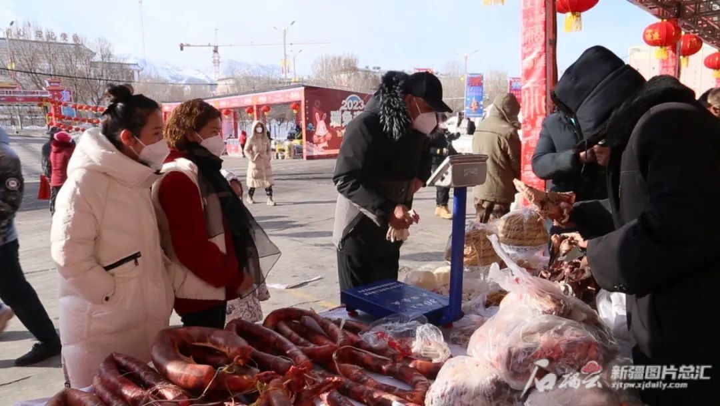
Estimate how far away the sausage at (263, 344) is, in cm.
166.2
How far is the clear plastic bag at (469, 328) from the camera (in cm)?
196.3
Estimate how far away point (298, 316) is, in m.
1.868
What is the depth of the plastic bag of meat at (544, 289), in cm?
143.8
